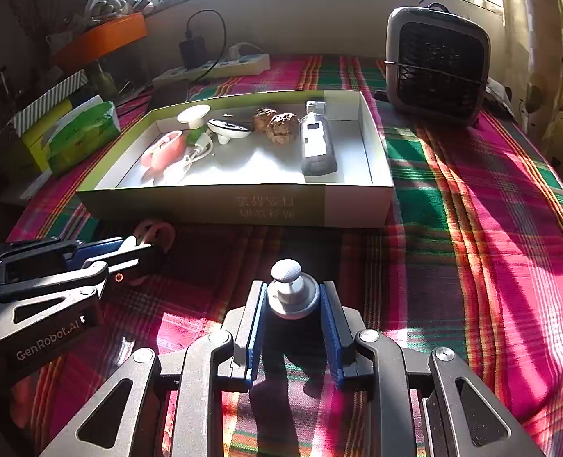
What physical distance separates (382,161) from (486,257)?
0.320 feet

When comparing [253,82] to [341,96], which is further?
[253,82]

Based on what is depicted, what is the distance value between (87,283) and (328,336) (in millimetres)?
109

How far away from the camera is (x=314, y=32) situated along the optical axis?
1.413 feet

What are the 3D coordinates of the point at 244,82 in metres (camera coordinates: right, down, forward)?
(-0.063, -0.243, 0.367)

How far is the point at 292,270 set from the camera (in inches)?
4.17

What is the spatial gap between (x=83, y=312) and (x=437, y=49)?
1.101 feet

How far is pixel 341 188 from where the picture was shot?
12.9cm

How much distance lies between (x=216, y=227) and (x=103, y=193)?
9.7cm

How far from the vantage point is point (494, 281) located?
11.5cm

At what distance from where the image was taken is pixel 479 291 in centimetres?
11.4

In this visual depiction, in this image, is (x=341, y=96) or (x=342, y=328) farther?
(x=341, y=96)

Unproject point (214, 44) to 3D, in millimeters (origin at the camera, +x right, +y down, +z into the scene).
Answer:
(-168, -445, 479)

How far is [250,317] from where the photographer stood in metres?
0.09

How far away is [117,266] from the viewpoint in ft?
0.38

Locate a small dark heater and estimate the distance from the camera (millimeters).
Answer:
(438, 67), 184 millimeters

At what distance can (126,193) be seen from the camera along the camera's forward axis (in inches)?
6.11

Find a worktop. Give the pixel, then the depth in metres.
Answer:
(497,212), 0.147 metres
